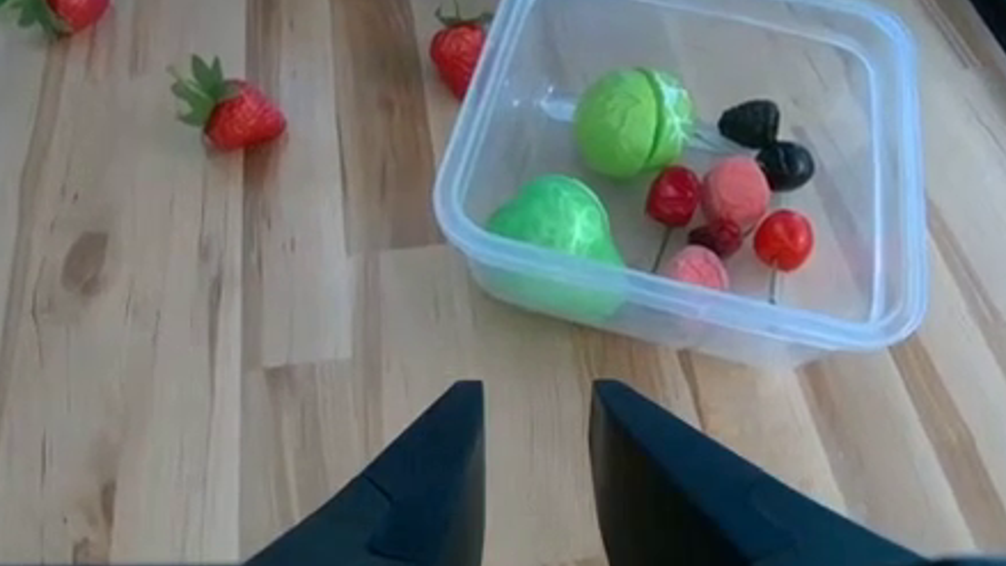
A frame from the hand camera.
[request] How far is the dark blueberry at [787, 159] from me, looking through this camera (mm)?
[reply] 328 mm
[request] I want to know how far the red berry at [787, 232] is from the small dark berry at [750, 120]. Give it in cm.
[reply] 5.9 cm
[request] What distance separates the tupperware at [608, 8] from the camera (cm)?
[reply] 35.5 cm
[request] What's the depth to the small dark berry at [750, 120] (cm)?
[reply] 33.7 cm
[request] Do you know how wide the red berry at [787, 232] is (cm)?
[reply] 2.4 cm
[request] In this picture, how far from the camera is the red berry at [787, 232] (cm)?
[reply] 31.0 cm
